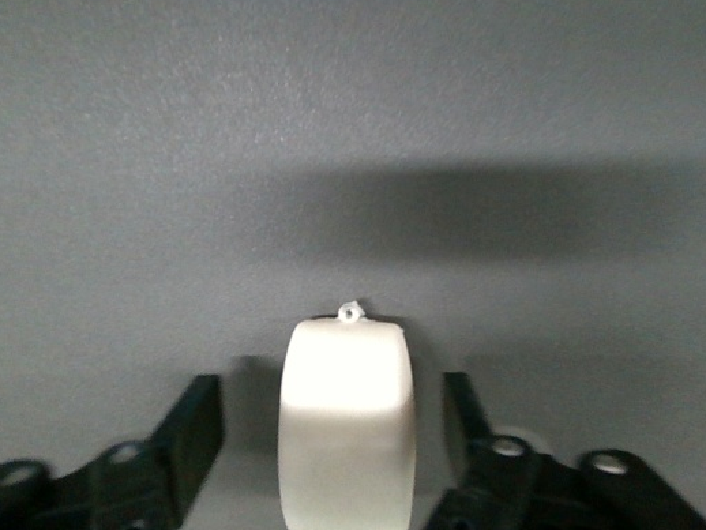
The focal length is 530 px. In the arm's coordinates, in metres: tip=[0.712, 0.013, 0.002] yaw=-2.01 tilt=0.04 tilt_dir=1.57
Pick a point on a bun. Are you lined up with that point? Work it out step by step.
Bun: pixel (348, 418)
Where the gripper would land: (333, 419)
Offset right in the image ≈ 0.006 m
Offset up in the image ≈ 0.015 m
Image right, in the arm's axes = (cos(yaw), sin(yaw)) = (cos(-2.01), sin(-2.01)) = (-0.425, -0.905)
Image up, in the arm's axes = (-sin(yaw), cos(yaw)) = (0.905, -0.425)
Move = offset right × image right + offset up × image up = 0.006 × (-0.425, -0.905) + 0.015 × (0.905, -0.425) = (0.011, -0.012) m
Target = tip + move = (0.712, 0.013) + (0.011, -0.012) = (0.723, 0.001) m
Distance to move = √(0.011² + (-0.012)²) = 0.016 m
Lined up (within 0.02 m)? 0.016 < 0.02, so yes
